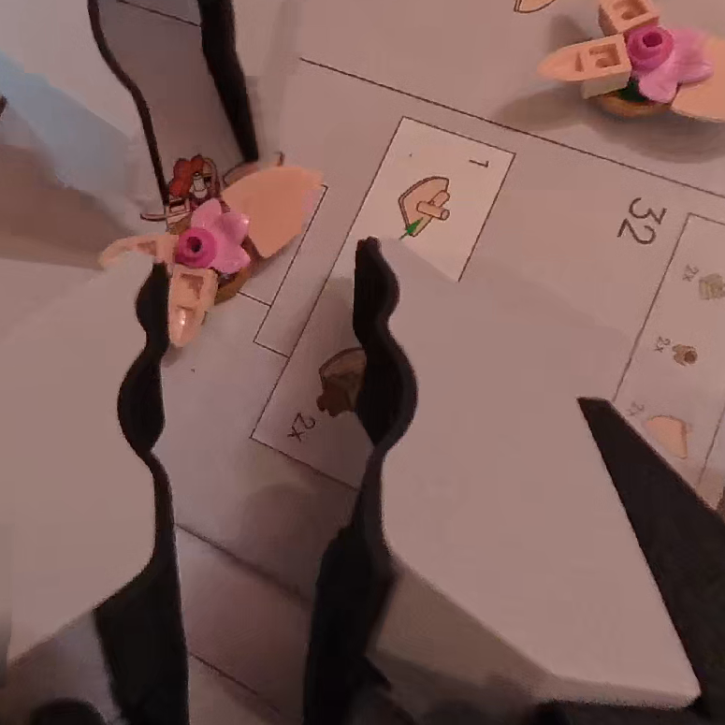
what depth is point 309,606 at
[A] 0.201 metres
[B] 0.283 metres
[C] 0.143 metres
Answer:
C
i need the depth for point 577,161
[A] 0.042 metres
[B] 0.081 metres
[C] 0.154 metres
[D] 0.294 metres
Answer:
C
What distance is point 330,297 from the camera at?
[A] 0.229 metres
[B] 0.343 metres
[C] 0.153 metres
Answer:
C
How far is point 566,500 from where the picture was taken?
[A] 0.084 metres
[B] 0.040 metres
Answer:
A
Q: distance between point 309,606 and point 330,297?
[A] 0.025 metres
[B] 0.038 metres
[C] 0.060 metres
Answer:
C
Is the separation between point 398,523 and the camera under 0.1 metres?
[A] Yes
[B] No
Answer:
A
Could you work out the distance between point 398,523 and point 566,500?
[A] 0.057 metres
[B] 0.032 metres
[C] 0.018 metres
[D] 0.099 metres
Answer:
C
